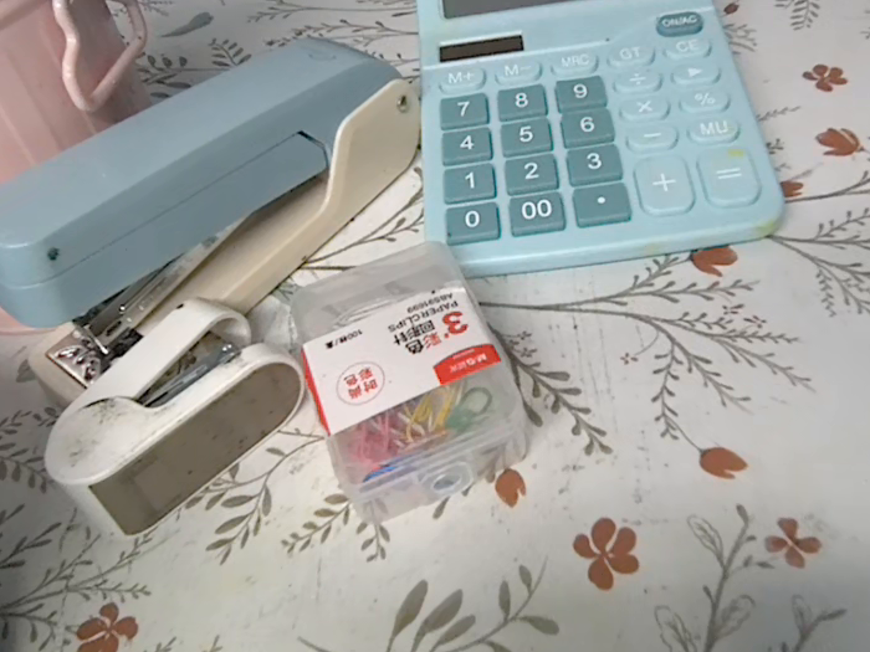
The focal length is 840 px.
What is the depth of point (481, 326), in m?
0.232
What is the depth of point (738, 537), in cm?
21.0
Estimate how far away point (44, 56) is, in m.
0.243
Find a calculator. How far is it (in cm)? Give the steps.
Position in the image: (592, 132)
Edges: (424, 116), (739, 73)
Size in the image = sqrt((739 - 424)**2 + (116 - 73)**2) = 318 px
Physical size ~ 11.6 cm
Depth = focal length * physical size / size in the image = 840 * 11.6 / 318 = 30.6 cm
